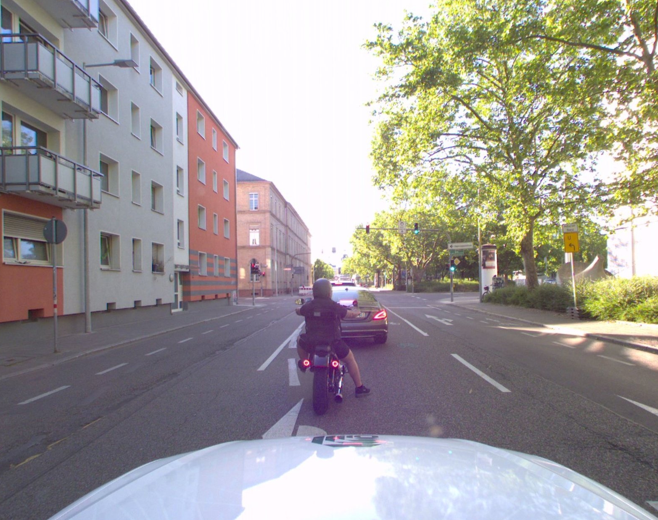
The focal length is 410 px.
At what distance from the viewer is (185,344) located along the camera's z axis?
11048 mm

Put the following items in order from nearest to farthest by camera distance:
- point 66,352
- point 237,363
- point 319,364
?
point 319,364 < point 237,363 < point 66,352

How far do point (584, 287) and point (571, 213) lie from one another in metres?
9.63

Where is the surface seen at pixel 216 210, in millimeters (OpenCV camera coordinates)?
(-7427, -3217, 27453)

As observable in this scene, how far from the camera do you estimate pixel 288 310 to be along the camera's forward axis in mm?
23855

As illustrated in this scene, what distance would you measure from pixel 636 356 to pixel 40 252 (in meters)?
15.6

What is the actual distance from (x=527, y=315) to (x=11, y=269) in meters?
17.6

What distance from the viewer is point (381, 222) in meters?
52.7

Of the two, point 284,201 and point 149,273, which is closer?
point 149,273

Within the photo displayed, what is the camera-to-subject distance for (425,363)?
746cm

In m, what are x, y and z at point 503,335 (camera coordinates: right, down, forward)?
(4.97, 2.12, 11.35)

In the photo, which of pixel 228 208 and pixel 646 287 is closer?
pixel 646 287

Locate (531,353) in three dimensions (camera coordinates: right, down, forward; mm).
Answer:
(4235, 1940, 8321)

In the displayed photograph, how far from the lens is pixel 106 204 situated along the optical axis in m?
15.0

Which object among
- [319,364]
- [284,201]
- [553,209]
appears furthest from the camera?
[284,201]

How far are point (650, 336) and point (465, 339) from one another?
4.47m

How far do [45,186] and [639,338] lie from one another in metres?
15.2

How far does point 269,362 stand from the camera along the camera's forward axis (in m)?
7.92

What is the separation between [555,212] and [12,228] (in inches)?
931

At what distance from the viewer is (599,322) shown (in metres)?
13.1

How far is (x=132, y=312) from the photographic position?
16710mm

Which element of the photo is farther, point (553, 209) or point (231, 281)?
point (231, 281)

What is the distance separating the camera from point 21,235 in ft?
37.5
